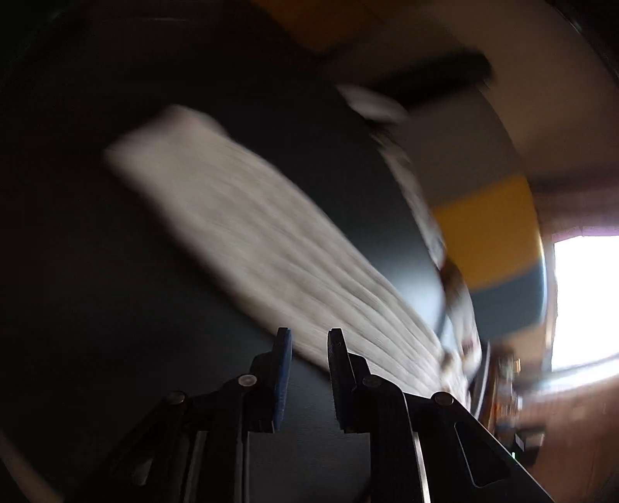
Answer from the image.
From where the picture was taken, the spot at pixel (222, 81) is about 178 mm away.
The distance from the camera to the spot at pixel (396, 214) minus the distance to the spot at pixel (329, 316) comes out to 154 mm.
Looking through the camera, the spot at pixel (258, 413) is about 65 mm away.
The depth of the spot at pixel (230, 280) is 147 mm.
